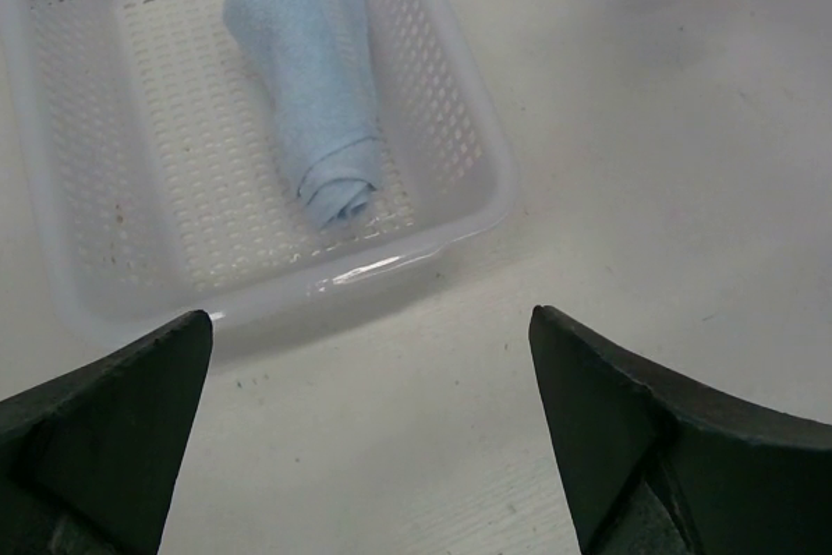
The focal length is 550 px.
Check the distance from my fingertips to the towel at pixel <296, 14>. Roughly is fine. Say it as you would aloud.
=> twenty-six centimetres
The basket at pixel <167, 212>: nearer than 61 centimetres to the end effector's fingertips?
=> yes
